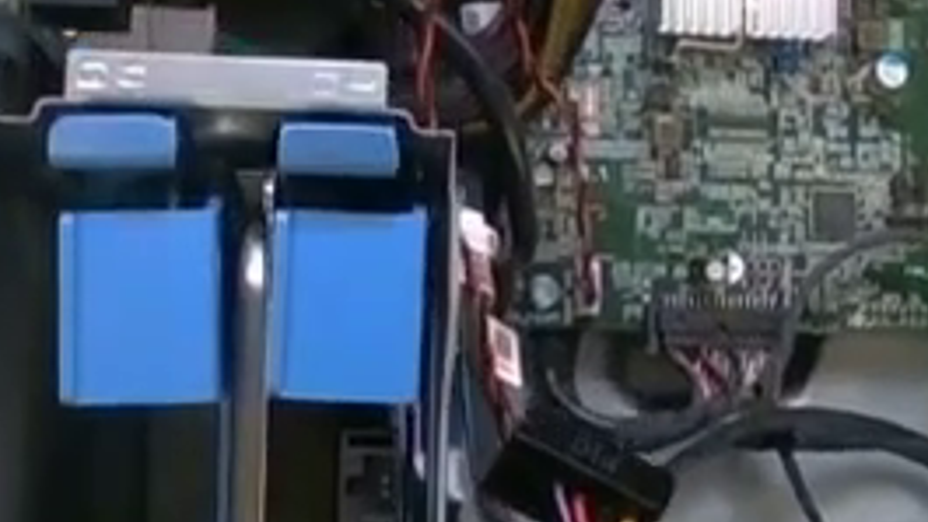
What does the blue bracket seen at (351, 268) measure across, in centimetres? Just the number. 2.1
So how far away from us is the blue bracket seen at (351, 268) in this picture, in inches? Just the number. 7.6
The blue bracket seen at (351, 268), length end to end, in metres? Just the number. 0.038
